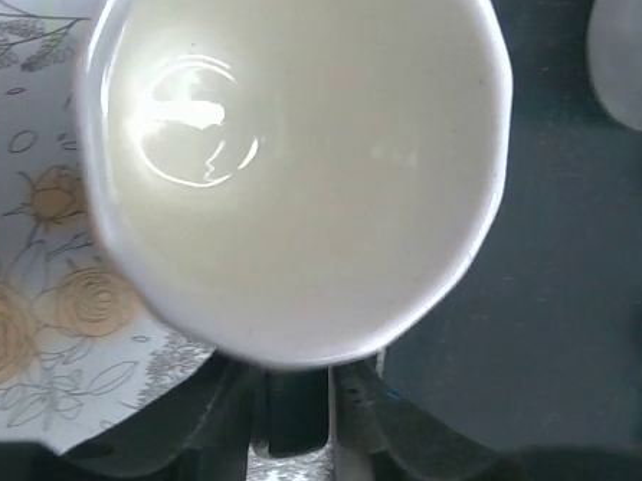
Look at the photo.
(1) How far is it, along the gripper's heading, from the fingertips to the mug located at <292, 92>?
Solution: 3.8 cm.
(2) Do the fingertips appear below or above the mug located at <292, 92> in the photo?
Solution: Below.
